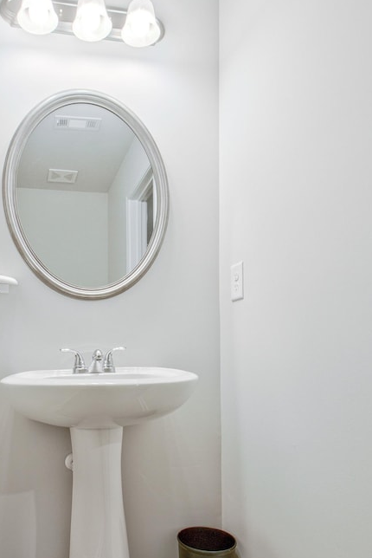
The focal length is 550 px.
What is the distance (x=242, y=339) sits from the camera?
1.86 meters

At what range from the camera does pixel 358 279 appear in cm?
121

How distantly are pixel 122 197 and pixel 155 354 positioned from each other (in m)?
0.58

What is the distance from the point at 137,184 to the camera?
2.03m

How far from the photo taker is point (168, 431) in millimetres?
1981

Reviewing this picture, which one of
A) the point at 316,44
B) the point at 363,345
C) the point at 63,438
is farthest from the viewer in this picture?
the point at 63,438

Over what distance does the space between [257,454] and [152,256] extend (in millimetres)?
774

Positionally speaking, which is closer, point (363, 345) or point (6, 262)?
point (363, 345)

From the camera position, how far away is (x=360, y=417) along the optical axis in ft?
3.89

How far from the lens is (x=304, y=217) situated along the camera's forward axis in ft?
4.77

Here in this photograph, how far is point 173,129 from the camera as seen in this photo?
6.86 ft

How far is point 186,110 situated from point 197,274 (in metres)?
0.61

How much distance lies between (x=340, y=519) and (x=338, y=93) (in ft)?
3.21

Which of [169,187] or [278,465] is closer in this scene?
[278,465]

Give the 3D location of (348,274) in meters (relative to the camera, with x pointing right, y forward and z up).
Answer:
(0.36, 1.25, 0.01)

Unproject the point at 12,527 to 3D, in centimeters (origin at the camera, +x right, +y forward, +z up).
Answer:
(-58, 180, -83)

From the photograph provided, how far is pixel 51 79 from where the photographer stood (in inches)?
77.9

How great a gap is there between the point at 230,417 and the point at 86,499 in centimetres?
59

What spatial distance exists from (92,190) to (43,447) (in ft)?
2.98

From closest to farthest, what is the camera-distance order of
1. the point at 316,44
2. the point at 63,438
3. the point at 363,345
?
the point at 363,345
the point at 316,44
the point at 63,438

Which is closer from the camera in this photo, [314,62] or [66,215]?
[314,62]

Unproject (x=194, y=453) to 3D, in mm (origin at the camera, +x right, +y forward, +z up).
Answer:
(30, 2002, -639)

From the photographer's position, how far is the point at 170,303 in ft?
6.66
